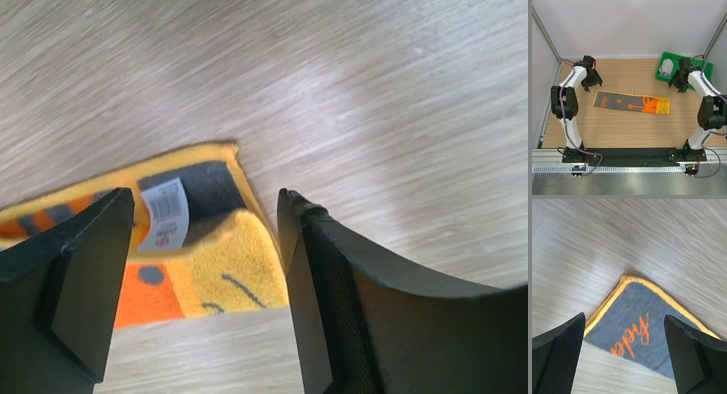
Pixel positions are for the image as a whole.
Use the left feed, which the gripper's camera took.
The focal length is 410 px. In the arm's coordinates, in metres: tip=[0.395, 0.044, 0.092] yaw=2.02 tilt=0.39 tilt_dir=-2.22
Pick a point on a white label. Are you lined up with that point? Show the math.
White label: pixel (165, 211)
Going straight down, the gripper lands at: (234, 105)
Gap right in the image ≈ -0.040 m
Gap up in the image ≈ -0.073 m
Image right, in the arm's axes = (cos(yaw), sin(yaw)) = (cos(2.02), sin(2.02)) = (-0.434, 0.901)
Image up, in the arm's axes = (-sin(yaw), cos(yaw)) = (-0.901, -0.434)
Move = gap right × image right + gap up × image up = -0.040 × (-0.434, 0.901) + (-0.073) × (-0.901, -0.434) = (0.083, -0.004) m
Goal = tip + move = (0.395, 0.044) + (0.083, -0.004) = (0.478, 0.040) m
Distance to move = √(0.083² + (-0.004)²) = 0.083 m
Lined up (within 0.02 m)? 0.083 ≥ 0.02, so no
